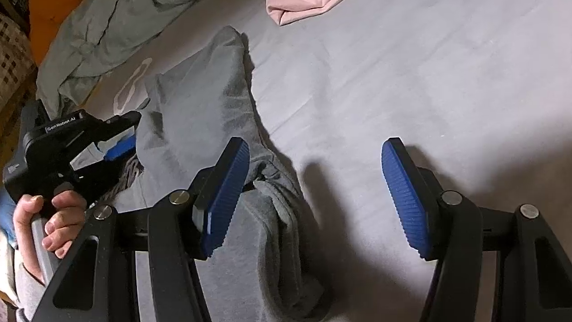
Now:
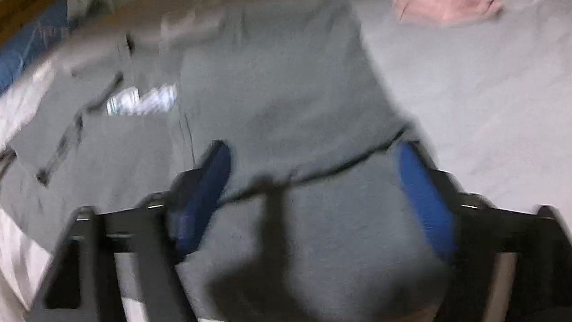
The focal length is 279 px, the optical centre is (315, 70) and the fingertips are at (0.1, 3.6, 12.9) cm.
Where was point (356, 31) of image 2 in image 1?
[239, 60]
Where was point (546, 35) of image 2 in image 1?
out of view
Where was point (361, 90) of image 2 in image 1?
[236, 128]
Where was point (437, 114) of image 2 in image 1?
[302, 132]
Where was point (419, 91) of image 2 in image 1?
[284, 113]
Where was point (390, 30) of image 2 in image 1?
[268, 44]
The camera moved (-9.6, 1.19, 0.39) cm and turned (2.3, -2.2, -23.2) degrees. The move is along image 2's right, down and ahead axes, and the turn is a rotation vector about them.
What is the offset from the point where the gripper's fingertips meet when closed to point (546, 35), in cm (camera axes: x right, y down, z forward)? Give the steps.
Same point in image 1: out of view, so can't triangulate
Depth ≈ 19.6 cm
Right of the camera ≈ 22.1 cm
Down from the camera ≈ -3.3 cm
From the fingertips = (right, down, depth) − fingertips = (22.1, -3.3, 19.6) − (0.1, 3.6, 12.9) = (22.0, -6.9, 6.7) cm
Between the fingers? no
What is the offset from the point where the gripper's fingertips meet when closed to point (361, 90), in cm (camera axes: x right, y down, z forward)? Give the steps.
Same point in image 1: (236, 128)
Lens distortion: small
Without the rotation = (236, 128) rotated by (-2.3, 2.2, 23.2) degrees = (228, 105)
Disparity in x = 228 − 361 = -133 px
Pixels from centre = 228 − 315 = -87 px
Depth = (focal length × move right − pixels from centre × move ahead) ÷ disparity = (279 × (-9.6) − (-87) × 0.39) ÷ (-133) = (-2678.4 − (-33.93)) ÷ (-133) = -2644.47 ÷ (-133) = 19.9 cm
Right of the camera = (x − centre x) × depth ÷ focal length = (361 − 315) × 19.9 ÷ 279 = 3.3 cm
Down from the camera = (y − centre y) × depth ÷ focal length = (90 − 70) × 19.9 ÷ 279 = 1.4 cm
From the fingertips = (right, down, depth) − fingertips = (3.3, 1.4, 19.9) − (0.1, 3.6, 12.9) = (3.2, -2.2, 7.0) cm
Between the fingers? no
